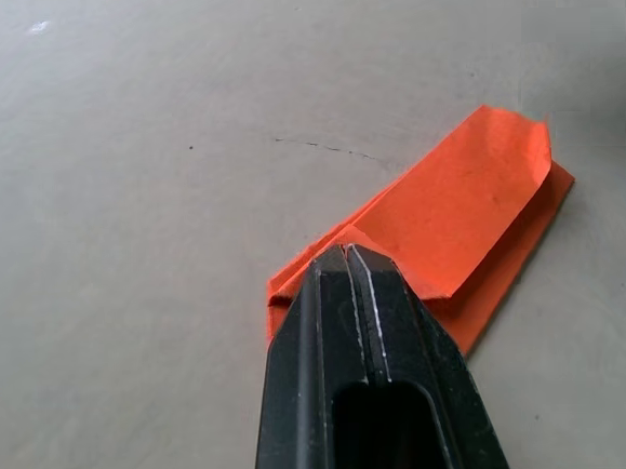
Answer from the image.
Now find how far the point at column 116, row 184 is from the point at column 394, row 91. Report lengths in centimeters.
about 9.9cm

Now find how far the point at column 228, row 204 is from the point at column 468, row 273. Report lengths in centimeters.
about 6.6cm

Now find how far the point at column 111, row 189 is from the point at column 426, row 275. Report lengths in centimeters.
about 8.6cm

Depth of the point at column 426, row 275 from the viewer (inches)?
about 4.2in

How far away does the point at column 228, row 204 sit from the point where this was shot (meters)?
about 0.117m

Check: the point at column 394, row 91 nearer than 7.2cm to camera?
no

